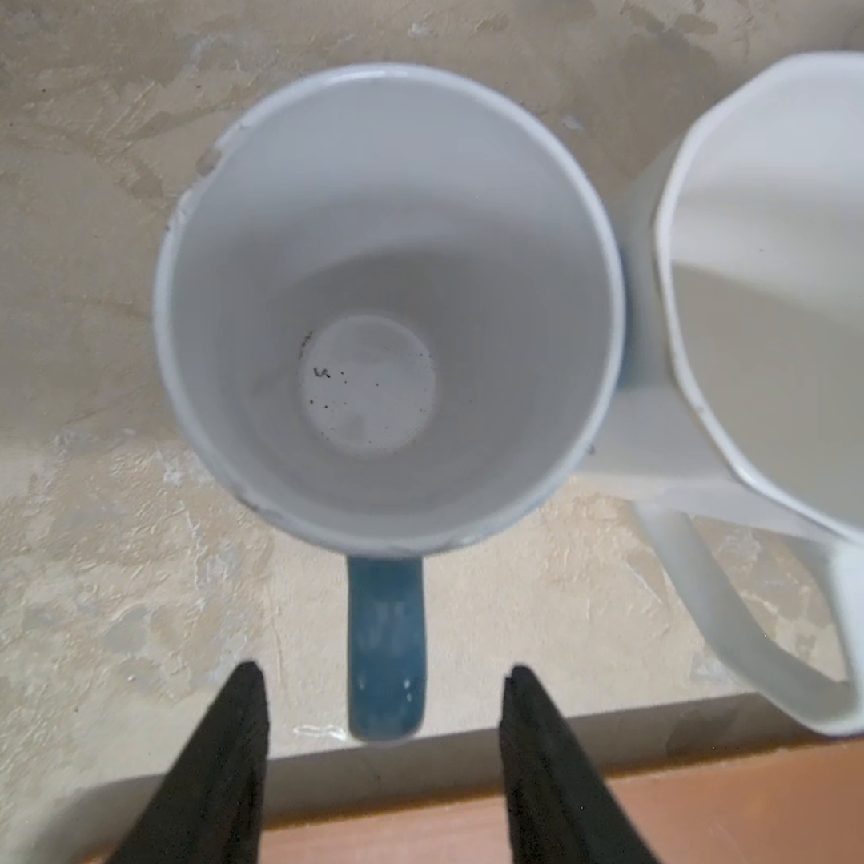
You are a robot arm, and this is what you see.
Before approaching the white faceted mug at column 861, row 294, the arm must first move 4.3 in right and 2.0 in up.
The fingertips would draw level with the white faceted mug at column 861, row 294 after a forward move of 2.3 in.
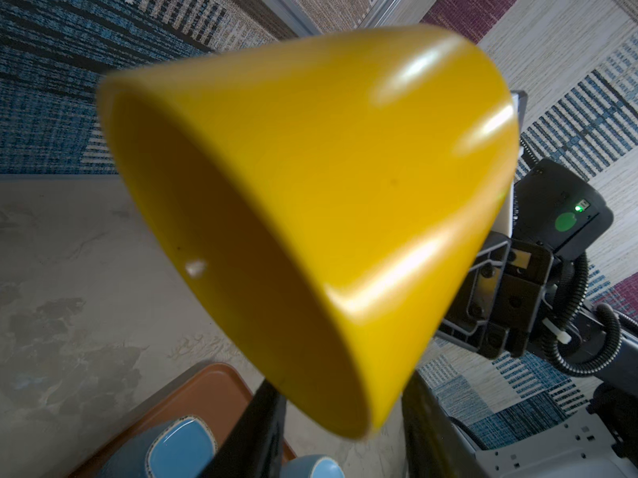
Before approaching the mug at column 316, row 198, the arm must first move 0.2 in left and 2.9 in up.
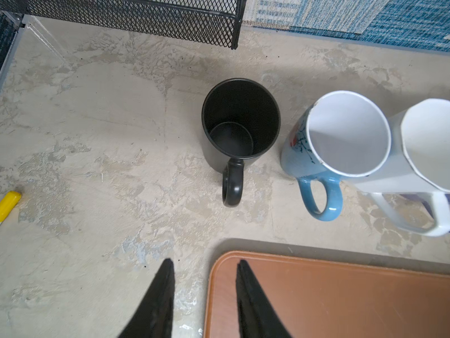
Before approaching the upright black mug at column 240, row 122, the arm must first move 1.8 in right and 0.5 in up.
